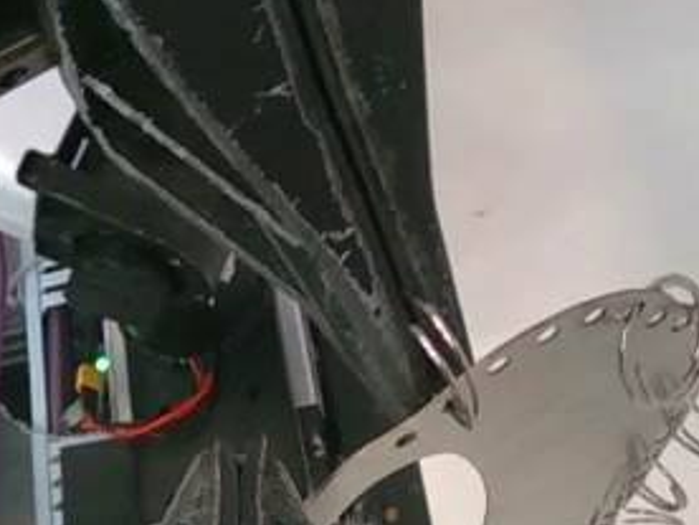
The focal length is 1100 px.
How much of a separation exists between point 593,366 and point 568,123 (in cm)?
34.5

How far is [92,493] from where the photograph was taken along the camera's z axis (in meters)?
0.455

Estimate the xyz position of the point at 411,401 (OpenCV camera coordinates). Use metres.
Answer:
(0.009, 0.022, 0.175)

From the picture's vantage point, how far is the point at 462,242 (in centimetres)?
49.3

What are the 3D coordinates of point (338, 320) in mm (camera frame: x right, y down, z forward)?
(-2, 10, 180)

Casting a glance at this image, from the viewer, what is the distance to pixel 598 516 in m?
0.215

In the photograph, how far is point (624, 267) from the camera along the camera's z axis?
47.5cm

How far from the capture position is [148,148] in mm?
193

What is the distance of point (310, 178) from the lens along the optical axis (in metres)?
0.150

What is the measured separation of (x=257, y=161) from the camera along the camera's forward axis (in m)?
0.145

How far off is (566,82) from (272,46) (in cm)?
40.6

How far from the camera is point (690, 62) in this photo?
51.8 centimetres

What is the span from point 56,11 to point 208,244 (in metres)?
0.210

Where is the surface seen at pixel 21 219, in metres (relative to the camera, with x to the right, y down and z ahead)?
(-0.114, -0.015, 0.370)

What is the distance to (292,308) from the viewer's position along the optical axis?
473mm

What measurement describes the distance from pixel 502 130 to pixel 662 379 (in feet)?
1.092
